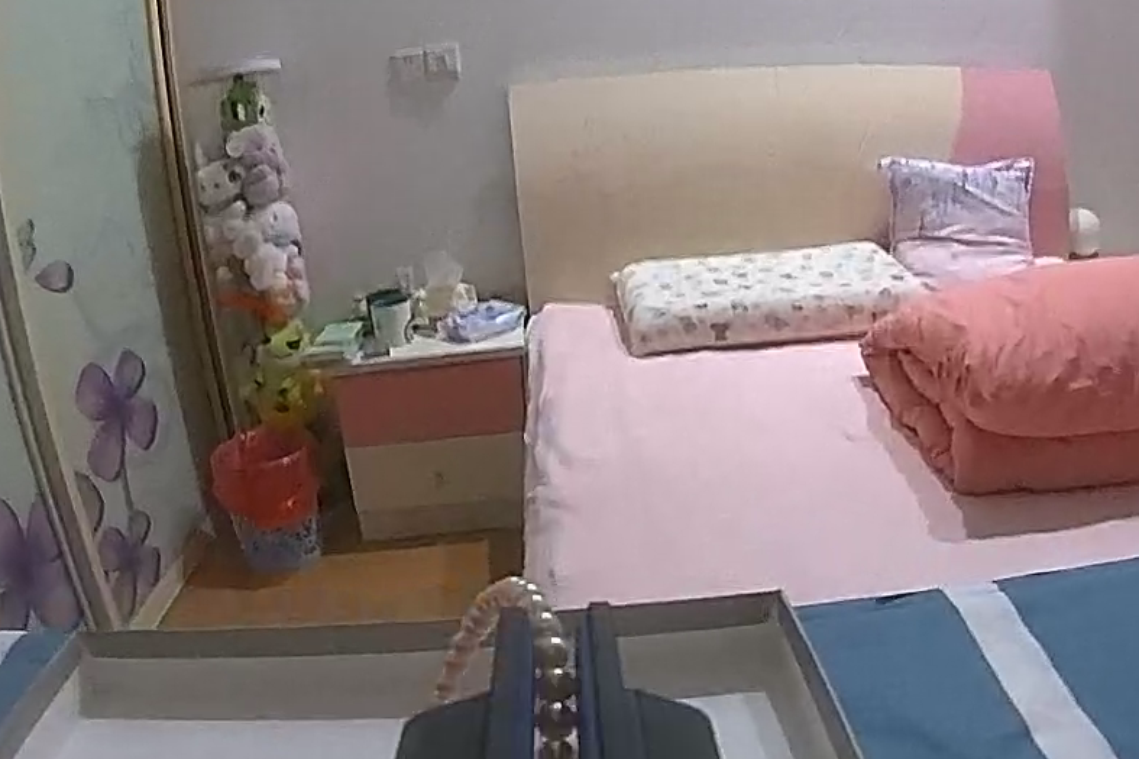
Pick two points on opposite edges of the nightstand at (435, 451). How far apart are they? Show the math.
Actual size ≈ 46.3 cm
Edges: (424, 338), (443, 533)
Apparent size = √((443 − 424)² + (533 − 338)²) = 196 px
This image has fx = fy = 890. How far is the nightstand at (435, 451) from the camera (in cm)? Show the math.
Depth = focal length × actual size / apparent size = 890 × 46.3 / 196 = 210.2 cm
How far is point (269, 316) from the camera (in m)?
2.085
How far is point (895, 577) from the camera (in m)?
0.967
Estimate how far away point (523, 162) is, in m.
2.100
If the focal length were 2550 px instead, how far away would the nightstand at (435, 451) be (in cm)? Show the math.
Depth = focal length × actual size / apparent size = 2550 × 46.3 / 196 = 602.4 cm
